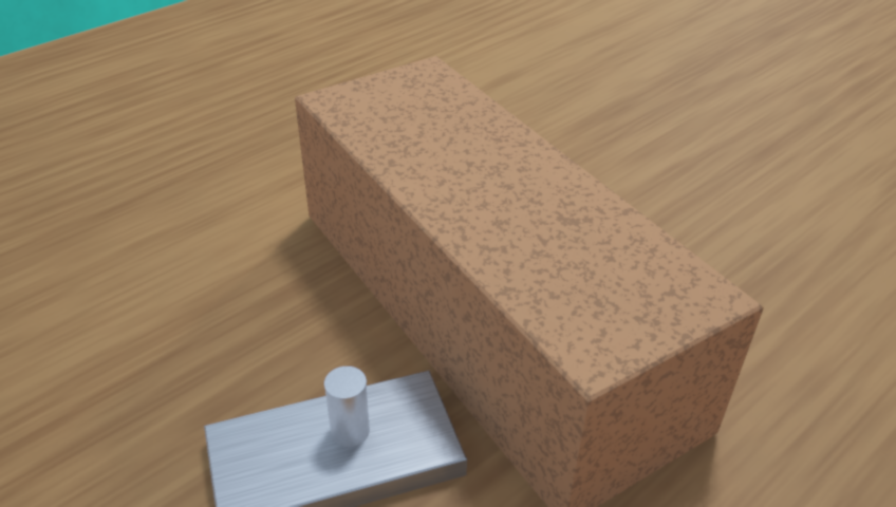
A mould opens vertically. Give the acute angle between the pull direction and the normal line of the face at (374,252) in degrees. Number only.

90

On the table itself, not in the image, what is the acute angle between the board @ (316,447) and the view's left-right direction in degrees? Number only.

19

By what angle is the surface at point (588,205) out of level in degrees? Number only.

0

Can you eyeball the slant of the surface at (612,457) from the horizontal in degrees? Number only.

90

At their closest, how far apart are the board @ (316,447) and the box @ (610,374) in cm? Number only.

0.5

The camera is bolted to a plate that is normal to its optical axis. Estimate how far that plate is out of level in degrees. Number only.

49

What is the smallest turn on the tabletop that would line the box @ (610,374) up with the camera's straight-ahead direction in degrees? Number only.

33

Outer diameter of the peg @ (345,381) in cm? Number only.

1.1

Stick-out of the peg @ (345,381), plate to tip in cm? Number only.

2.2

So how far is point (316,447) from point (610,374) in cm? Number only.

9.1

